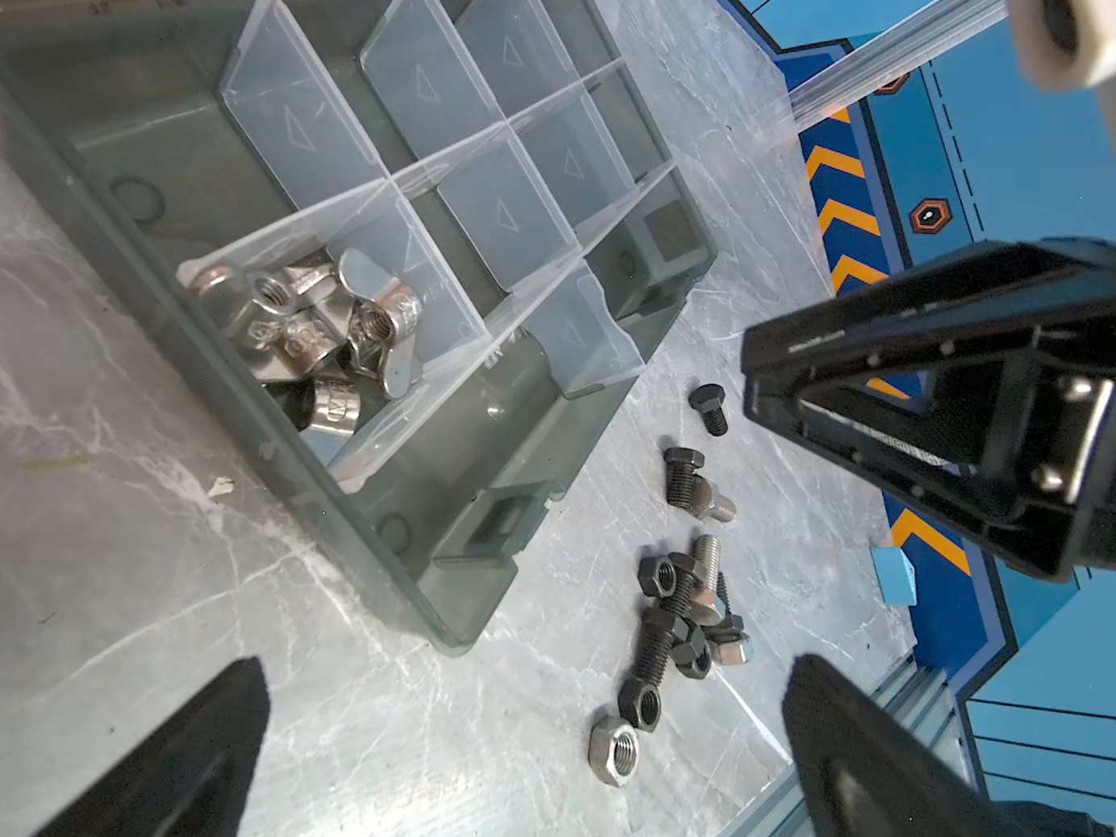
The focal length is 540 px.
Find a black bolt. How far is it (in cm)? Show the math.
Location: (685, 460)
Endpoints: (669, 504), (687, 449)
Apparent size = √((687 - 669)² + (504 - 449)²) = 58 px
Actual size ≈ 3.5 cm
Distance = focal length × actual size / apparent size = 540 × 3.5 / 58 = 32.6 cm
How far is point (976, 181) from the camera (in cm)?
66.4
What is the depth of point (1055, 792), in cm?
57.6
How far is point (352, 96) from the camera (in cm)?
25.0
